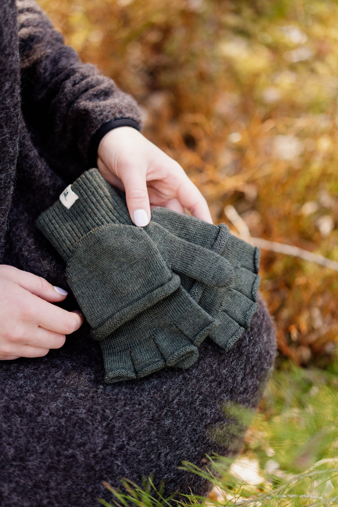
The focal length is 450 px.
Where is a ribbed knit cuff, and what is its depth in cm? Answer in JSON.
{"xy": [81, 211], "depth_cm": 42.0}
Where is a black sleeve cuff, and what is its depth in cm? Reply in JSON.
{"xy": [103, 134], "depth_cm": 44.2}
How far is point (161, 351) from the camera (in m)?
0.39
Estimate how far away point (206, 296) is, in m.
0.41
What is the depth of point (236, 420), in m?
0.41
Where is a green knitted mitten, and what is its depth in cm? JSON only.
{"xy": [130, 280], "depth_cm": 39.0}
